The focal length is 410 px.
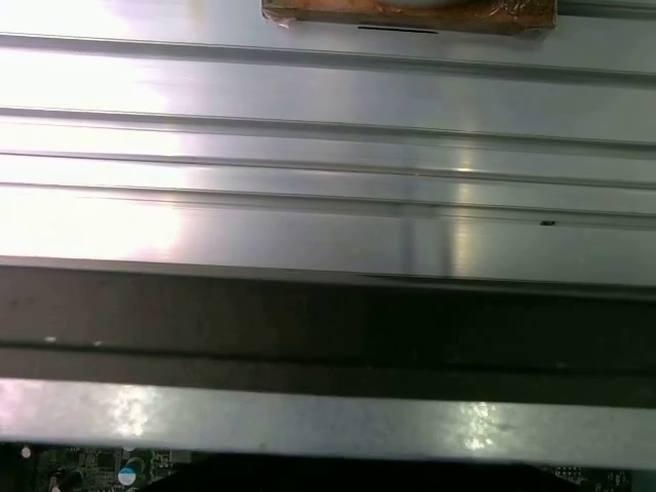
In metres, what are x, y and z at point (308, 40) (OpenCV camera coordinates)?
(-0.010, -0.115, 0.221)

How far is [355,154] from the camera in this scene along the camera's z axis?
0.736 feet

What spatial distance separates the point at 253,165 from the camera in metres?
0.224

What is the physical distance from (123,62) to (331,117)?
0.385 ft

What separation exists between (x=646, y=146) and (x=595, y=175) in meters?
0.034

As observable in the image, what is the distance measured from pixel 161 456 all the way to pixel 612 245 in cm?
26.0

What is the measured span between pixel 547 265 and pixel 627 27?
0.141 meters

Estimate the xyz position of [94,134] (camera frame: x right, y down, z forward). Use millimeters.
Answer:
(-126, -63, 220)

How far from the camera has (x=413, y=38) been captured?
0.223 metres

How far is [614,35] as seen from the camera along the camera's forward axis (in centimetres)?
22.6

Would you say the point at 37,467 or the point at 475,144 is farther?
the point at 475,144

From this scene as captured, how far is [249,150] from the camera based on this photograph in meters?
0.223

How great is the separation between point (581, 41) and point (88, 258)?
0.979 ft

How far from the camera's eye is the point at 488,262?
0.226 meters

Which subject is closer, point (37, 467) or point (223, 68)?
point (37, 467)

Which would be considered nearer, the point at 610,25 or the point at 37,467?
the point at 37,467

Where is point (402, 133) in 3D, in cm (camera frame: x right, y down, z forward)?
(4.2, -6.4, 22.5)

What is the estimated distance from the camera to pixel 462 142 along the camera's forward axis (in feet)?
0.742

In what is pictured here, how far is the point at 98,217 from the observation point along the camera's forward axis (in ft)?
0.721

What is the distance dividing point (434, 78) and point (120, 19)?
17.5cm

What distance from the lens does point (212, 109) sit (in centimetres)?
22.1
